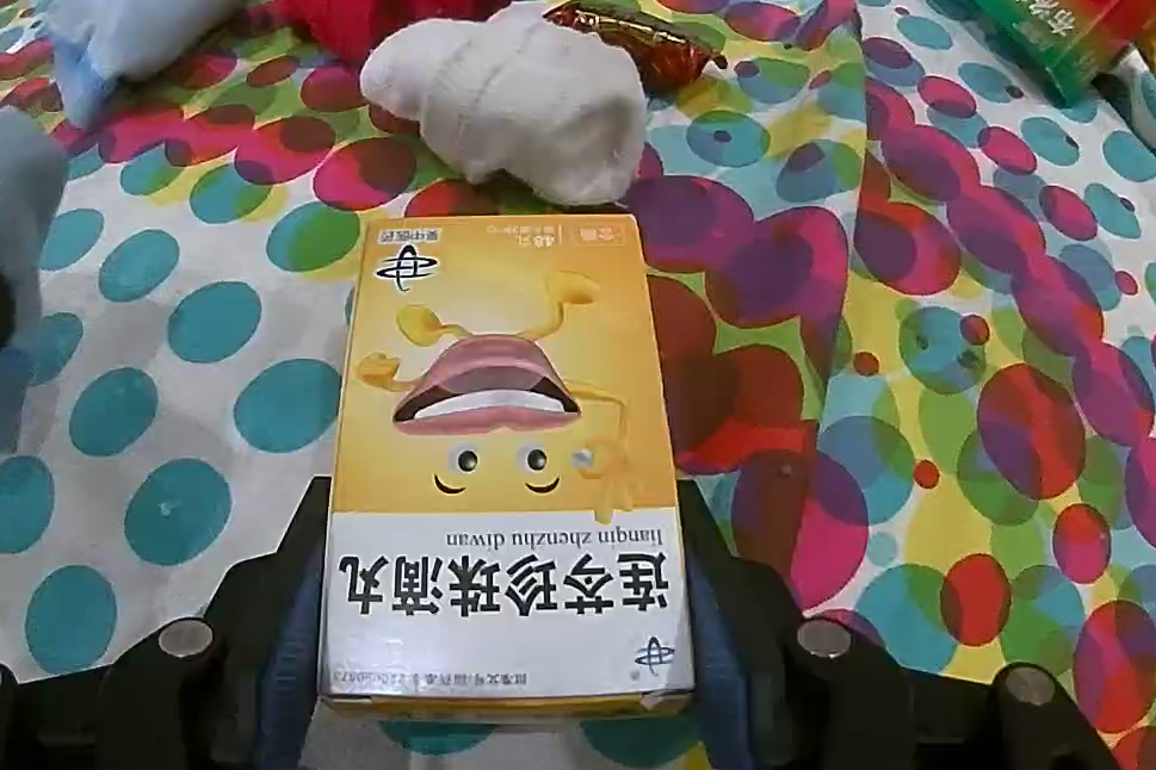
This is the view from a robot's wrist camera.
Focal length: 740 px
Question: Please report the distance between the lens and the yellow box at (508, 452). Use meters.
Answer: 0.103

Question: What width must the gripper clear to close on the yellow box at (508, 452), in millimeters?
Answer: 48

